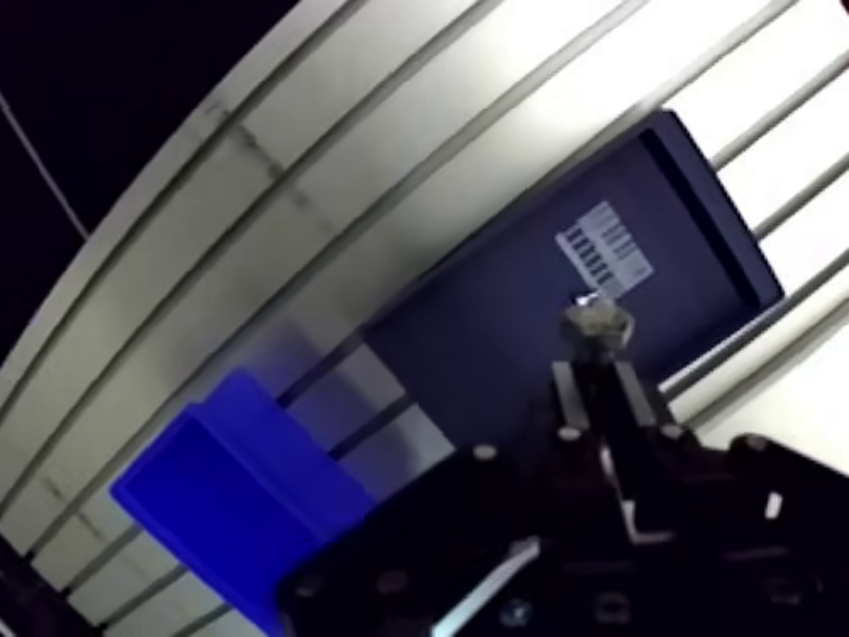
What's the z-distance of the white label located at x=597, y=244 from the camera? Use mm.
about 359 mm
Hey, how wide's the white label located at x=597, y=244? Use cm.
about 3.7 cm
